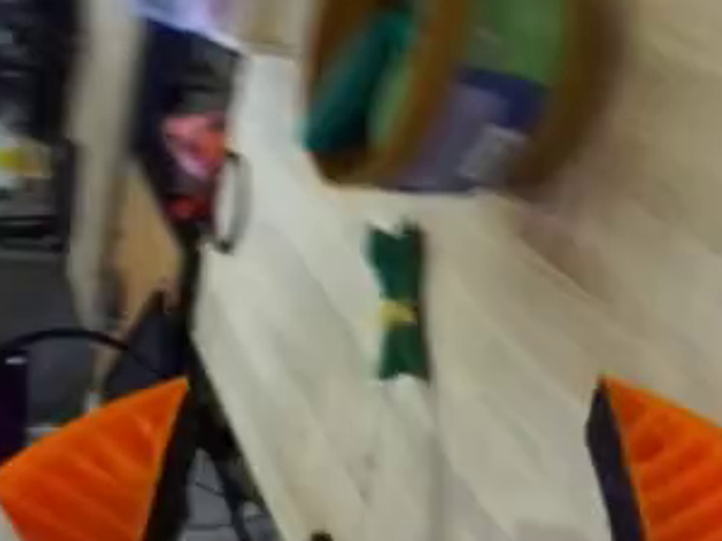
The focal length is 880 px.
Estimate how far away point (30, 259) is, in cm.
319.7
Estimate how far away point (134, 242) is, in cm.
179.4
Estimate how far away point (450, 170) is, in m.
0.406
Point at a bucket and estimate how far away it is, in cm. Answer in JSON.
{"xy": [474, 100], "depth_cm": 37.7}
